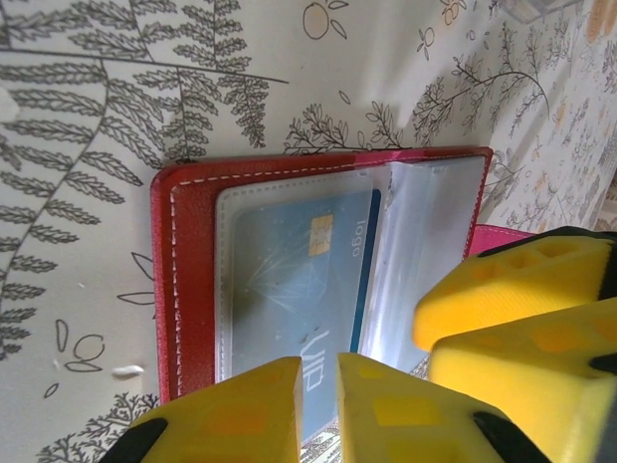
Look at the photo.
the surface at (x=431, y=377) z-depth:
0.103 meters
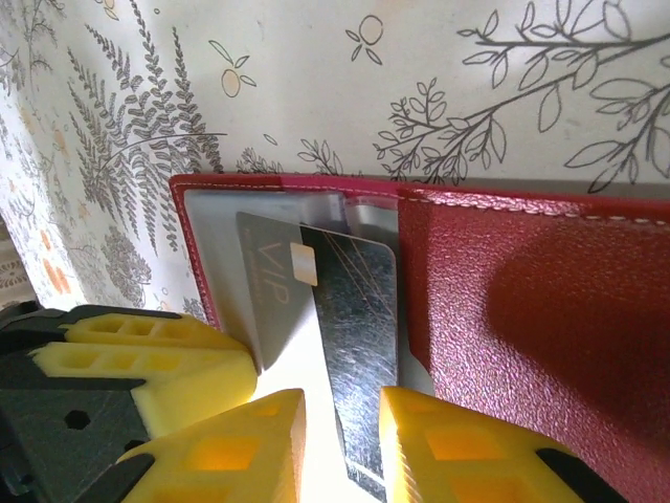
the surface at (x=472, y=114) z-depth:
0.077 meters
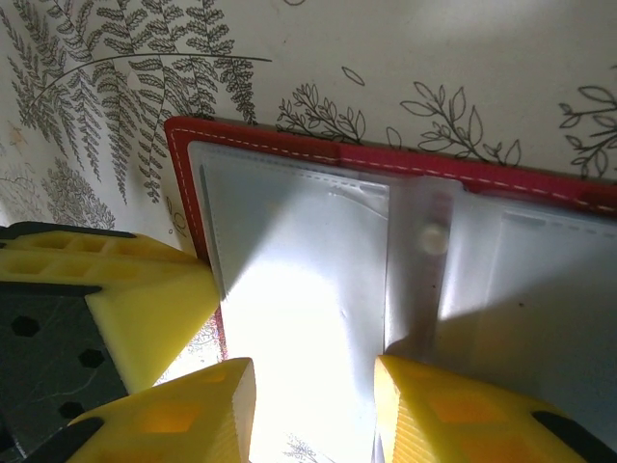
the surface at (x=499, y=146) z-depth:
0.064 meters
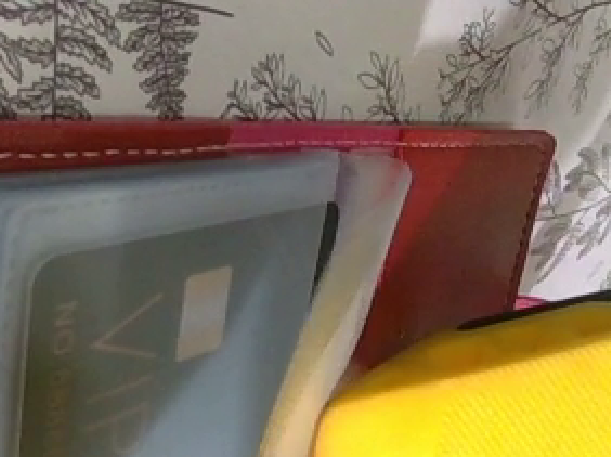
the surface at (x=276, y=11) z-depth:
0.114 meters
